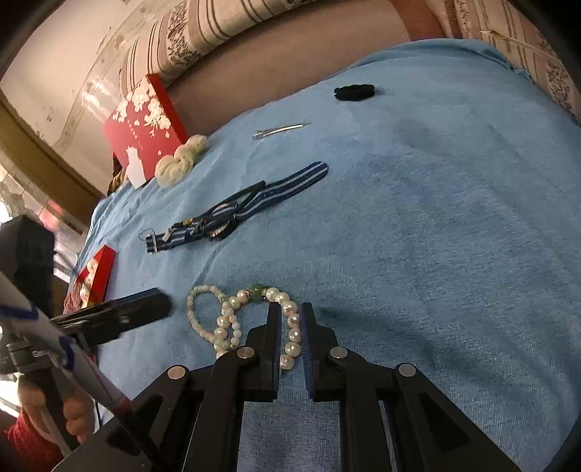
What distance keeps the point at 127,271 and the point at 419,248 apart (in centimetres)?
37.2

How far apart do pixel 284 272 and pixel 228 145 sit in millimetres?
255

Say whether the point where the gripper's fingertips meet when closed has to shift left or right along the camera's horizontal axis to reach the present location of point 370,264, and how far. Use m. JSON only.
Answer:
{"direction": "right", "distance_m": 0.047}

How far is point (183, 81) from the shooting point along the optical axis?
38.0cm

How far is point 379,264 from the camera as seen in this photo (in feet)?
0.390

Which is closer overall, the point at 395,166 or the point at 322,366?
the point at 322,366

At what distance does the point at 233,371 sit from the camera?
6.9 cm

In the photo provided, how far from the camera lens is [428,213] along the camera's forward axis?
114 mm

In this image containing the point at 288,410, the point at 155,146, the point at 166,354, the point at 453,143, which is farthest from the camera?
the point at 155,146

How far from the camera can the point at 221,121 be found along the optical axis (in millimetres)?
453

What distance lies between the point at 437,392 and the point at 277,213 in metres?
0.166

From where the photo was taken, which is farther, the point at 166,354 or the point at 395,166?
the point at 166,354

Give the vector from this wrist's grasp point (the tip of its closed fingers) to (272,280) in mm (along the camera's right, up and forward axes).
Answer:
(-11, 16, 24)

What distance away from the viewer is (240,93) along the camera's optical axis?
397 mm

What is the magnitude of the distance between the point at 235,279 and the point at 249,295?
0.94 inches

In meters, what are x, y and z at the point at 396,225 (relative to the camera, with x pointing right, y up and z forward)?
(0.066, 0.015, 0.123)

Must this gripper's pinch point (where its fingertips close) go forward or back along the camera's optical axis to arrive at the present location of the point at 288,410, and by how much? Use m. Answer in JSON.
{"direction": "back", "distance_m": 0.029}

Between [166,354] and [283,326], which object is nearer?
[283,326]

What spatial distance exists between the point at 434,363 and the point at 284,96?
1.644 feet

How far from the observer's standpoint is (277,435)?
0.094 meters

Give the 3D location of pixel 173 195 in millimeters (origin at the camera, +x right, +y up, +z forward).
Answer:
(-180, 87, 315)

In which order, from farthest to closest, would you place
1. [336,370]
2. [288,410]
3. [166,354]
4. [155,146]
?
[155,146] > [166,354] > [288,410] > [336,370]

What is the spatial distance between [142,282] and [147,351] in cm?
10.3

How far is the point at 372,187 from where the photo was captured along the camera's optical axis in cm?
14.6

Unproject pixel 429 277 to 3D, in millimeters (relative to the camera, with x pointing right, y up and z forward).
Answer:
(75, -14, 99)

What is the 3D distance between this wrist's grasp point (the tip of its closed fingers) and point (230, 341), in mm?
49

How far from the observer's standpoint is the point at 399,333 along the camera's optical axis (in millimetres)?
95
